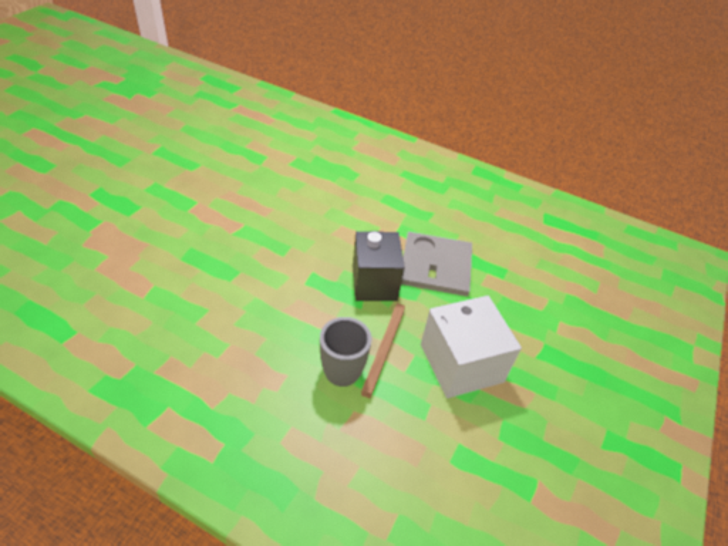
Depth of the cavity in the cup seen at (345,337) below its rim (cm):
6.8
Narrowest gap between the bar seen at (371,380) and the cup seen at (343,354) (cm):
0.7
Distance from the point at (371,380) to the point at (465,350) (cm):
11.9
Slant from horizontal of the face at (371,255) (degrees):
1
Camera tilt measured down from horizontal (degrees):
47
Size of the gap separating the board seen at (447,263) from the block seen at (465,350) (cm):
6.1
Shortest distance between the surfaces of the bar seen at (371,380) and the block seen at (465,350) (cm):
3.5
